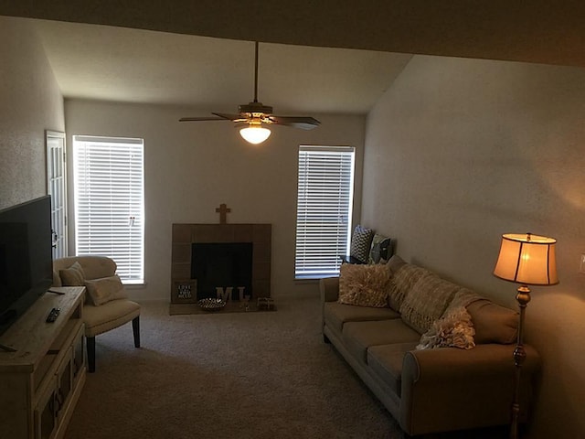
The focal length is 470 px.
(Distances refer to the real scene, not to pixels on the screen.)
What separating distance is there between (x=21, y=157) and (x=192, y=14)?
101 inches

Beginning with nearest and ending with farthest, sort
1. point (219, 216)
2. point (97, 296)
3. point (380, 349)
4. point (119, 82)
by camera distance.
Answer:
1. point (380, 349)
2. point (97, 296)
3. point (119, 82)
4. point (219, 216)

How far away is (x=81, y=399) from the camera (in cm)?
353

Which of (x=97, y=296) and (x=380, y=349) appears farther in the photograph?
(x=97, y=296)

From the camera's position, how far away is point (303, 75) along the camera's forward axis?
204 inches

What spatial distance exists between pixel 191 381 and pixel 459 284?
2377 millimetres

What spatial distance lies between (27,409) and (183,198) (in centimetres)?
369

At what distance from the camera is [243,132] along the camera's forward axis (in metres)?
3.55

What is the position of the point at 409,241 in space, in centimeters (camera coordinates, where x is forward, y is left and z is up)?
(495, -122, -23)

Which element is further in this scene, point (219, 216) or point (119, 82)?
point (219, 216)

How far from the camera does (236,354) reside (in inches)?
175

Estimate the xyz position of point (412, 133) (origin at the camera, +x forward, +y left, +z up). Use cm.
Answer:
(492, -125, 90)

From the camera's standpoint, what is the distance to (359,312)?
14.3ft

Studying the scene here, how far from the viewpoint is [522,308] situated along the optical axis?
280 cm

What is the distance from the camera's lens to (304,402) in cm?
360

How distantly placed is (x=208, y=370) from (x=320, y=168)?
10.5 feet

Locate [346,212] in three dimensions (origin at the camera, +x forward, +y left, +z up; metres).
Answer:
(6.52, -0.75, 0.09)

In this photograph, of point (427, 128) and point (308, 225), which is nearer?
point (427, 128)

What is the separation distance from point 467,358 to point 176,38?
12.0ft

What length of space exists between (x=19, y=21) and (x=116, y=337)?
9.68ft

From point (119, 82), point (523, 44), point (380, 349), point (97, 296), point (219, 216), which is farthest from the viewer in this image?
point (219, 216)

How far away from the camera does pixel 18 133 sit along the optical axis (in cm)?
365

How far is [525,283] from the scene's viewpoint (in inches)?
106
